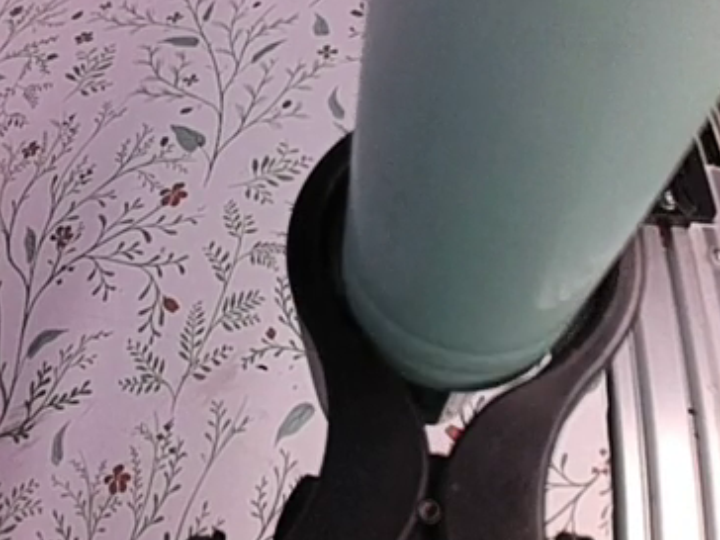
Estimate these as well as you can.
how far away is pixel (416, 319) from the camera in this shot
It's about 9 centimetres away.

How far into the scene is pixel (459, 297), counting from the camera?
Approximately 8 centimetres.

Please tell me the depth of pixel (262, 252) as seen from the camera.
Roughly 38 centimetres.

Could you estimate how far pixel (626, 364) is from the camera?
Looks like 34 centimetres.

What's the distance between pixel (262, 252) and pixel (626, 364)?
Best guess: 21 centimetres.

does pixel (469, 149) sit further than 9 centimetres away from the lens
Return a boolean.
false

